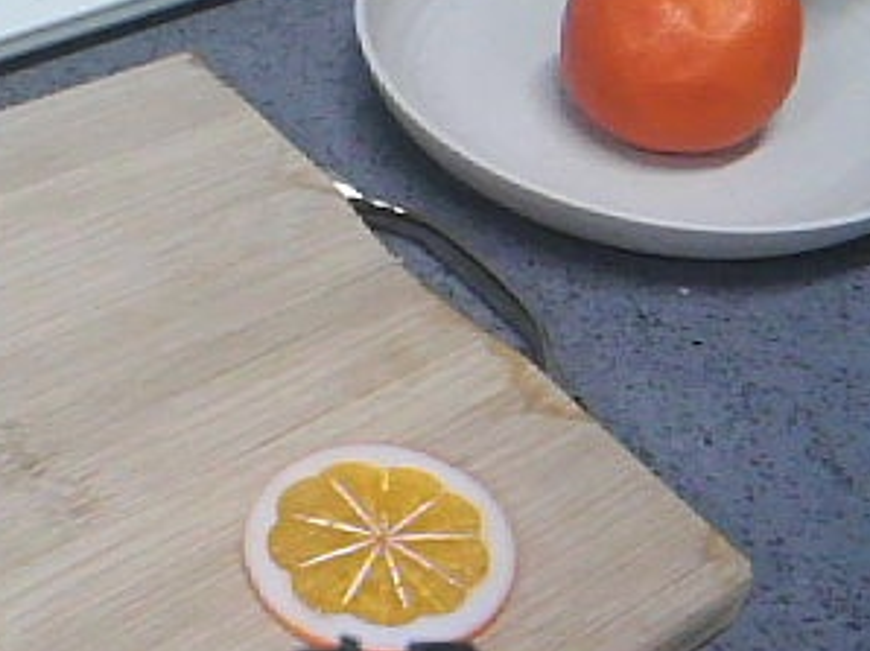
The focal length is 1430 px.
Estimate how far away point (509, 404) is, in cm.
34.0
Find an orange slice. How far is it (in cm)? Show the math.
Location: (375, 544)
Endpoints: (246, 551), (512, 551)
Apparent size = 512 - 246 = 266 px
True size ~ 5.7 cm
Depth = focal length * true size / apparent size = 1430 * 5.7 / 266 = 30.6 cm
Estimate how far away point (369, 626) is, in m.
0.292
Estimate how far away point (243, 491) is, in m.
0.318
